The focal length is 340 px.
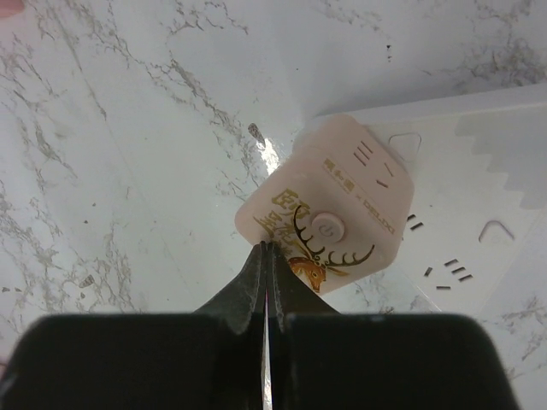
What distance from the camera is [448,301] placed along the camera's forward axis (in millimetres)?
199

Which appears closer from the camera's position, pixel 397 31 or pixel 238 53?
pixel 397 31

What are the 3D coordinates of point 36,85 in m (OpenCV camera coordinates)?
(-0.185, -0.094, 0.259)

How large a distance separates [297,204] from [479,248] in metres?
0.111

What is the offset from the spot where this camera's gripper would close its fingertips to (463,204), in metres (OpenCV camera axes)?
(0.098, -0.021, 0.017)

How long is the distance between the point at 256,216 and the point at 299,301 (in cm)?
6.2

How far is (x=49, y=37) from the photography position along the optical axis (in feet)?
0.788

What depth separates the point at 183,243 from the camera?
278mm

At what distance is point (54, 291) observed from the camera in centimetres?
35.1

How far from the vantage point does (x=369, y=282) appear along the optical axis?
24.4 cm

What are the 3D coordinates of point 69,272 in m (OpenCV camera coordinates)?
(-0.203, 0.068, 0.333)

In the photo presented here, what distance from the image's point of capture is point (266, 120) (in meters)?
0.220

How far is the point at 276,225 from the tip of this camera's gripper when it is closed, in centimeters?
1.6

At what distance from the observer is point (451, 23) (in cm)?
17.3

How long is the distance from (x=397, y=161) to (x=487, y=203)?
47 mm

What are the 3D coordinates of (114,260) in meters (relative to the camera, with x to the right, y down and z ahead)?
(-0.146, 0.050, 0.308)

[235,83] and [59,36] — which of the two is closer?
[235,83]

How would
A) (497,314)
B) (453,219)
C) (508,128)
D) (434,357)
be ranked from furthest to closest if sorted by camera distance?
(497,314) → (453,219) → (508,128) → (434,357)

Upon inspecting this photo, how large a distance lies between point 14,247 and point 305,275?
0.344 meters

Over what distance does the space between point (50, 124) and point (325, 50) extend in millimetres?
225

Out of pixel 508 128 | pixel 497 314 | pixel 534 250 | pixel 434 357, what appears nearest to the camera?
pixel 434 357

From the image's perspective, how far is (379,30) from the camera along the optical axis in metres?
0.183

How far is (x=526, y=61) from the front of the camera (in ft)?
0.560

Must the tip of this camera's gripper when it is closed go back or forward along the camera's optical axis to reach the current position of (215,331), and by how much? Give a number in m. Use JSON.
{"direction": "back", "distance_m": 0.112}

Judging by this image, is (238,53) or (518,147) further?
(238,53)

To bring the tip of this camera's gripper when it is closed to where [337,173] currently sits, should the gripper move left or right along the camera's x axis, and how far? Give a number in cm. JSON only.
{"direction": "right", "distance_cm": 2.7}

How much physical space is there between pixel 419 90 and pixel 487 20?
0.044 meters
